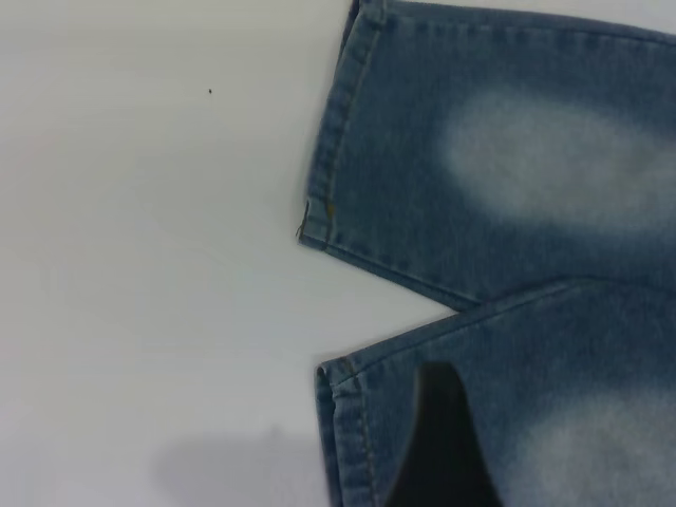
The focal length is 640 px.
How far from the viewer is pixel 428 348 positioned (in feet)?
1.15

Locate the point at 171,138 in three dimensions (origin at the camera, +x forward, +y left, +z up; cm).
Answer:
(39.4, 10.5, 7.4)

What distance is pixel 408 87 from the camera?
16.21 inches

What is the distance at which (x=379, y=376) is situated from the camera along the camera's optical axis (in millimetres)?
342

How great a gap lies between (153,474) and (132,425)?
26 millimetres

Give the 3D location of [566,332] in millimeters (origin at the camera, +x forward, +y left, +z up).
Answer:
(359, -122, -39)

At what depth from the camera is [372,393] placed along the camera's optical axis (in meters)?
0.34

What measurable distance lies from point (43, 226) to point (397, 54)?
238 millimetres

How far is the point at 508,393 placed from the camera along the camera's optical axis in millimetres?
346

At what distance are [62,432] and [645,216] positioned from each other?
0.34 metres

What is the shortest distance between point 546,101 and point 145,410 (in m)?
0.30

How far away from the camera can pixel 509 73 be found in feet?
1.36

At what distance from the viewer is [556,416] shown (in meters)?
0.34

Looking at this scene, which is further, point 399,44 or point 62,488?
point 399,44

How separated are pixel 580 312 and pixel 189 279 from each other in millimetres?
218

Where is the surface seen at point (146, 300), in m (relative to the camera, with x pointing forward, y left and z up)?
(0.348, 0.106, -0.021)

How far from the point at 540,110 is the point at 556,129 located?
1.6cm

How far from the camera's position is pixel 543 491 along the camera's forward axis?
12.88 inches

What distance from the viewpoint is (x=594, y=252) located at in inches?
14.69
